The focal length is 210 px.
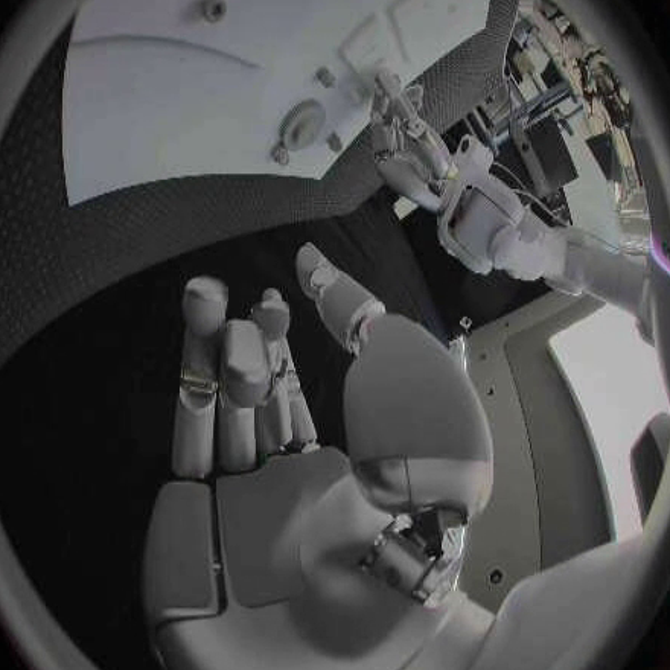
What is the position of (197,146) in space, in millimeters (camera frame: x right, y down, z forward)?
(-126, -141, 131)

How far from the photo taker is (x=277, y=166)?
249 mm

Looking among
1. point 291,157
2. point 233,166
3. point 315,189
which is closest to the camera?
point 233,166

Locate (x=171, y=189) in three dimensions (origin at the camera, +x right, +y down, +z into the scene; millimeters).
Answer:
(-167, -121, 148)

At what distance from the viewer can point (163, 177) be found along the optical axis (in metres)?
0.127

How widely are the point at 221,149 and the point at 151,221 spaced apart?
102 mm

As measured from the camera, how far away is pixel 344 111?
222 millimetres

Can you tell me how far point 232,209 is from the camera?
263 mm

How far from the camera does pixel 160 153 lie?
106 mm

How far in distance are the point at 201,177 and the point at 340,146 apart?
7.96 inches

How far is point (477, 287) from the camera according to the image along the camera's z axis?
3025 mm

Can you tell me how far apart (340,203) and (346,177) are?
0.533 feet

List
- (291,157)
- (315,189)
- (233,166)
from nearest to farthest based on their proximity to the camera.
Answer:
(233,166) → (291,157) → (315,189)

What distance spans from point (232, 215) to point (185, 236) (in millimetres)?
82

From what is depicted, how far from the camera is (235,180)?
21.5 cm

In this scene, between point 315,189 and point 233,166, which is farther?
point 315,189

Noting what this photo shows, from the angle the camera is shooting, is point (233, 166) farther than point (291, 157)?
No

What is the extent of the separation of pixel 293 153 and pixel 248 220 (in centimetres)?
13.5

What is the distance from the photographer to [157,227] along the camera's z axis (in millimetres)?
170

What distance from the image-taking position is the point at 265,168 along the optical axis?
0.768ft

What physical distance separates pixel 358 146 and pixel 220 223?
0.289 m

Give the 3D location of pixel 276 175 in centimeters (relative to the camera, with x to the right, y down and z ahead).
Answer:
(-8.7, -19.7, 27.0)
